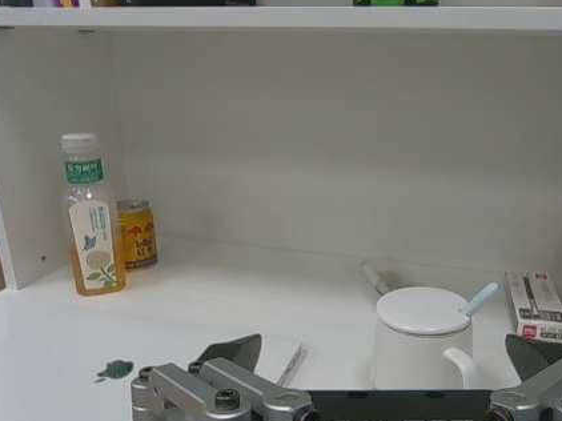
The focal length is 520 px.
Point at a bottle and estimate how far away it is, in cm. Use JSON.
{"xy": [91, 200], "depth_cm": 63.4}
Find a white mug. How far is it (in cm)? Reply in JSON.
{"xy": [425, 336], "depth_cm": 41.9}
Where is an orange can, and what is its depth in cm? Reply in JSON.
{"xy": [135, 211], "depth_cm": 72.2}
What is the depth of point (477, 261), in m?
0.76
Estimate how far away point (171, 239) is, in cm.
86.4
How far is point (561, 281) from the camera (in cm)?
72.3
